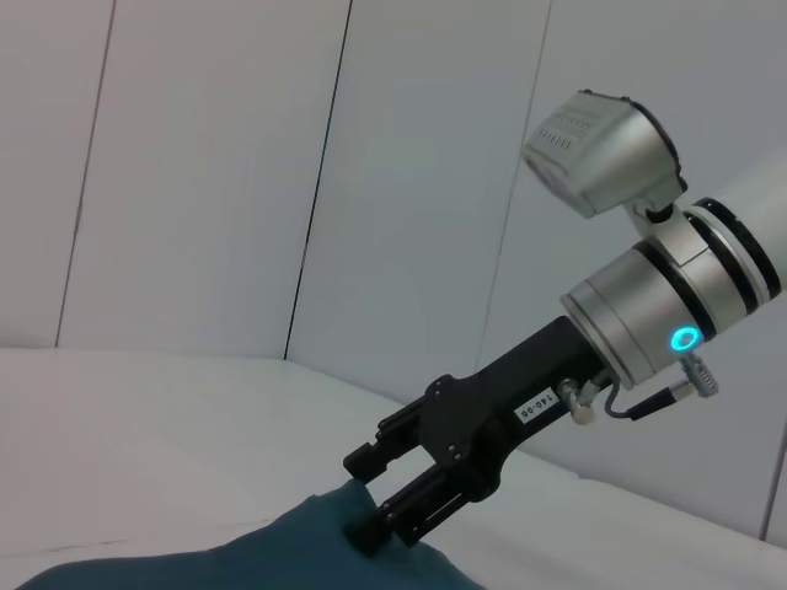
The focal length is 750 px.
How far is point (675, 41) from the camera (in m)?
0.885
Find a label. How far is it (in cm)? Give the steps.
Pixel: (547, 398)
Edges: (519, 417), (554, 394)
Span in pixels = sqrt((554 - 519)^2 + (417 - 394)^2) = 42 px
True span ≈ 2.4 cm
Distance from the camera = focal length * true span / span in pixels = 750 * 2.4 / 42 = 42.9 cm
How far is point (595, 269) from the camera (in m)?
0.921
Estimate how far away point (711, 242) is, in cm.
40.2
